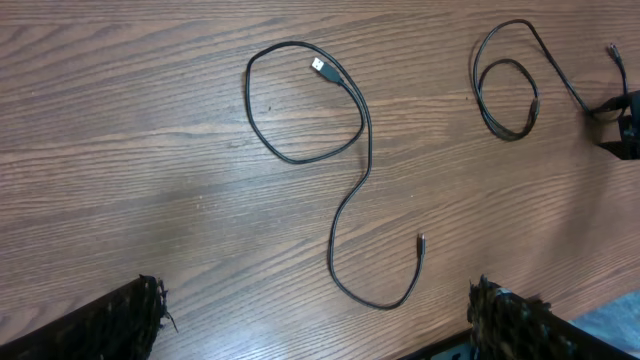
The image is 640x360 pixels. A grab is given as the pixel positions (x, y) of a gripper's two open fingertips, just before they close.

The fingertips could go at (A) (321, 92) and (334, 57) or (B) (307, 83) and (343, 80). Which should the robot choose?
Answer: A

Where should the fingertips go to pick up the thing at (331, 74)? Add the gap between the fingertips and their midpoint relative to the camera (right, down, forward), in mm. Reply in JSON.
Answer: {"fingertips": [[320, 84], [333, 62]], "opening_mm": 36, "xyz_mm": [7, -141, 425]}

